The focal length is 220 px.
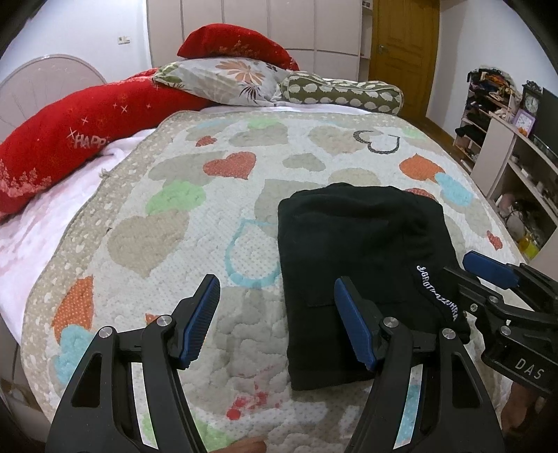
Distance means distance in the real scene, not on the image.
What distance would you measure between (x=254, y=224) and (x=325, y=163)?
17.8cm

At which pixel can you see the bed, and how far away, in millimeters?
(209, 215), 261 millimeters

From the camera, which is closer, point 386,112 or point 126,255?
point 126,255

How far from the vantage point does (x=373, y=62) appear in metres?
1.856

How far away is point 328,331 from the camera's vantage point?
12.0 cm

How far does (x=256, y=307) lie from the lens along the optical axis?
0.178 metres

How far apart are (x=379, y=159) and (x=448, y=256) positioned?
9.79 inches

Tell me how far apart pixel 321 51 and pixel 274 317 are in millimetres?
2202

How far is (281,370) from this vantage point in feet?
0.457

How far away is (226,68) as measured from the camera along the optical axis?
0.544 metres

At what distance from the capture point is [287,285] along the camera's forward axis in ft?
0.489

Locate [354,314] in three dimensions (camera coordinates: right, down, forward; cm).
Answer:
(3.4, 3.8, 8.4)

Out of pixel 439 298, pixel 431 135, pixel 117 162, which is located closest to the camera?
pixel 439 298

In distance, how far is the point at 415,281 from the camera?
0.153 metres

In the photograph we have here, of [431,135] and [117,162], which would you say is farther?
[431,135]

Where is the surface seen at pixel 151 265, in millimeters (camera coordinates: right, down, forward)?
(-138, 41, 208)

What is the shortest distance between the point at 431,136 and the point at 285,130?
8.651ft

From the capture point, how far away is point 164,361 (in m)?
0.053
